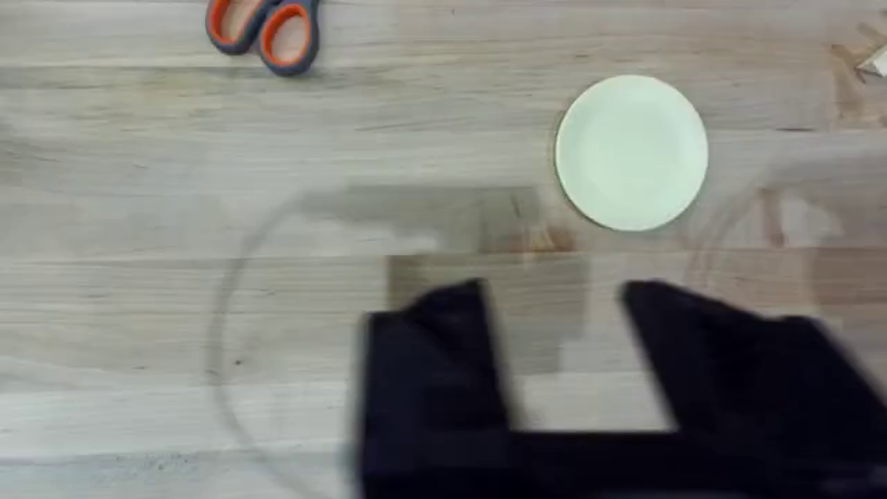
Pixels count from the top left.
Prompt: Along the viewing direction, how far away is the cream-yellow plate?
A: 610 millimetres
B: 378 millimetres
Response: B

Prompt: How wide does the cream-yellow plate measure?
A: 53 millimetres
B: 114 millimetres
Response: B

